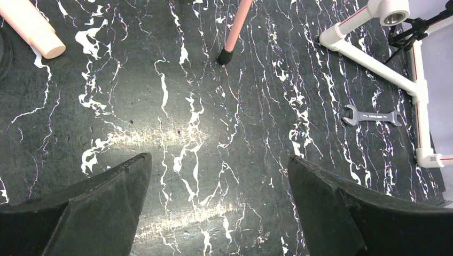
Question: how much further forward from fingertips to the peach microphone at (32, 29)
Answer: Roughly 0.156 metres.

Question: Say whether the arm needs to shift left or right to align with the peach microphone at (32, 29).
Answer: Left.

